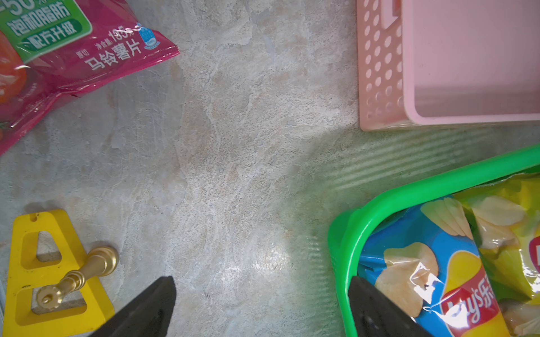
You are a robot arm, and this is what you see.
Prompt: Suppose the image is cut down the middle and the two halves trade places. Would the brass fitting located at column 101, row 262 then sit in the right-hand half?
A) yes B) no
Response: A

Prompt: In a 180-degree rotated copy of this photo, is the gripper to the left of the brass fitting located at column 101, row 262?
A) yes B) no
Response: A

